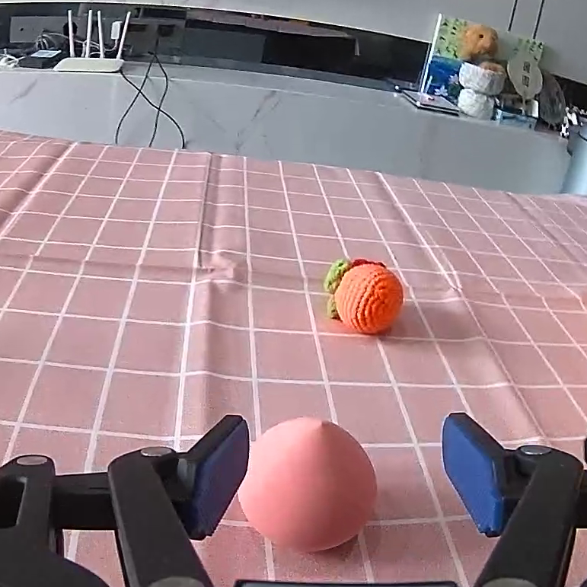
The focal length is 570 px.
The soft pink peach-shaped ball at pixel [306, 492] is how far from the crocheted orange fruit at pixel [365, 293]?

16.5cm

Before the grasp: does the crocheted orange fruit at pixel [365, 293] fit within a 2cm grip aperture? (Y/N)

N

Which is more close to camera, the soft pink peach-shaped ball at pixel [306, 492] or the crocheted orange fruit at pixel [365, 293]?

the soft pink peach-shaped ball

